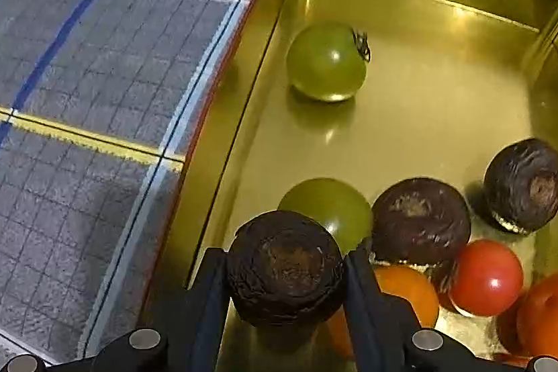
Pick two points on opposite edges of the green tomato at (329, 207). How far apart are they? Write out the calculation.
True span ≈ 3.1 cm
Edge pixels: (297, 184), (368, 235)
Span in pixels = sqrt((368 - 297)^2 + (235 - 184)^2) = 87 px
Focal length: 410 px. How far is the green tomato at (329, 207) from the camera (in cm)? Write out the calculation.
Depth = focal length * true span / span in pixels = 410 * 3.1 / 87 = 14.6 cm
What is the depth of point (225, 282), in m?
0.104
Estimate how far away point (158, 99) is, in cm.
20.1
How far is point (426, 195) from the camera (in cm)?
15.0
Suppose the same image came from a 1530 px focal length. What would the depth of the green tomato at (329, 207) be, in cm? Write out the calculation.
Depth = focal length * true span / span in pixels = 1530 * 3.1 / 87 = 54.5 cm
